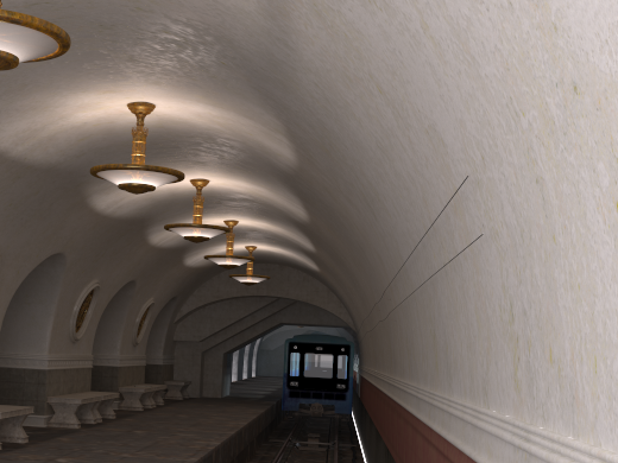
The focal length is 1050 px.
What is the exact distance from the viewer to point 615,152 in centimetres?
244

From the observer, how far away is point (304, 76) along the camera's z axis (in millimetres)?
7333

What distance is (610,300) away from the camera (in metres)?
2.66

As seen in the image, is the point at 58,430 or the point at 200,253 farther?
the point at 200,253

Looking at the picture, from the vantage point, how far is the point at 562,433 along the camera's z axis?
10.8ft

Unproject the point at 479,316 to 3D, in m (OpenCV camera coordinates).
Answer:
(0.78, 0.40, 4.97)

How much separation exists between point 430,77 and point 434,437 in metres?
3.75

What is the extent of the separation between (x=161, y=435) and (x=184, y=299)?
12.7 m

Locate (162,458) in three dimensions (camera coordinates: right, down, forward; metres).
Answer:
(-1.90, 2.96, 13.47)

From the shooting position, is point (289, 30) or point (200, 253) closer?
point (289, 30)

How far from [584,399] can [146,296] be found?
22017 mm

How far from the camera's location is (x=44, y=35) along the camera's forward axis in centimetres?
612

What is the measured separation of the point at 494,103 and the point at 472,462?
2.46 m

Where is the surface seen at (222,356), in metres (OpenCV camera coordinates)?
(-2.66, 3.88, 32.41)

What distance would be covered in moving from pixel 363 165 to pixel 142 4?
2.03 m

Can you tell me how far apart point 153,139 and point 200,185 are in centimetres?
300

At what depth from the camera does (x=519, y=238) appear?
12.2ft

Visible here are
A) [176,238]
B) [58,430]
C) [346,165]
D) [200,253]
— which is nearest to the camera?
[346,165]

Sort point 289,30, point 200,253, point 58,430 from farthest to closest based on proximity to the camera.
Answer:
point 200,253
point 58,430
point 289,30

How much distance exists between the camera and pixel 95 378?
76.9 ft

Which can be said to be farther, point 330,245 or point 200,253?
point 200,253

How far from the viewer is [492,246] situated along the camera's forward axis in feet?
14.2

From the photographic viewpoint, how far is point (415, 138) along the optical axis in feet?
17.8
